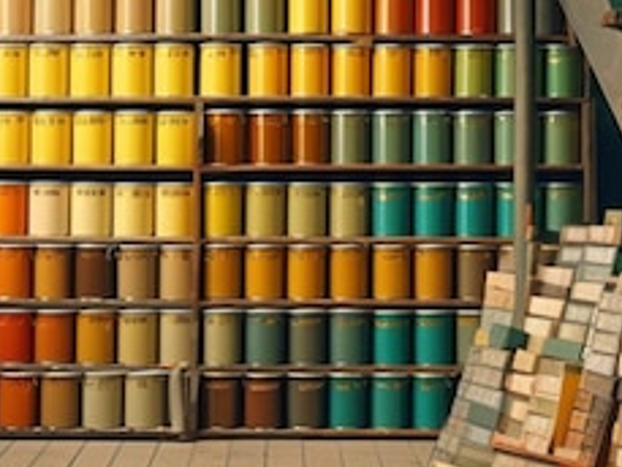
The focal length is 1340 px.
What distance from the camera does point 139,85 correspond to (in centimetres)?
664

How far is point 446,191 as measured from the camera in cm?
660

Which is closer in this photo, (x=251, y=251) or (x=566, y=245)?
(x=566, y=245)

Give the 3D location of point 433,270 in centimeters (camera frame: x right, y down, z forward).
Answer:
(60, 18, 657)

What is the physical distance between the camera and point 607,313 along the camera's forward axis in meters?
4.62

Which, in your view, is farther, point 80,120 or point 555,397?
point 80,120

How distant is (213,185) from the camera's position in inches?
261

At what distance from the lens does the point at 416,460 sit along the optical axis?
20.0 feet

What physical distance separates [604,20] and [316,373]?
3.27 metres

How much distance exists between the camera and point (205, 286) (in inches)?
262

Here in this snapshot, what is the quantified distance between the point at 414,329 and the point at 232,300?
91cm

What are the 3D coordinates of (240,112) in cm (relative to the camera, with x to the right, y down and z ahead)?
(-35, -60, 664)

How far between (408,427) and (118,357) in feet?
4.80

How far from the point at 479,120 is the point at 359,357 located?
4.26ft

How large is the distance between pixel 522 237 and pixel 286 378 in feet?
4.98

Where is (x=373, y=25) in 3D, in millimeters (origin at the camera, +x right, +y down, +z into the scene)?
(312, -1035, 6641)

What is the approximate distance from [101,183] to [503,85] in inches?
81.0

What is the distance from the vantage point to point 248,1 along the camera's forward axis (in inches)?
262

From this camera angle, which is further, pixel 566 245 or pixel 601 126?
pixel 601 126

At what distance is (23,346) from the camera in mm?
6579

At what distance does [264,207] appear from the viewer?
6620mm
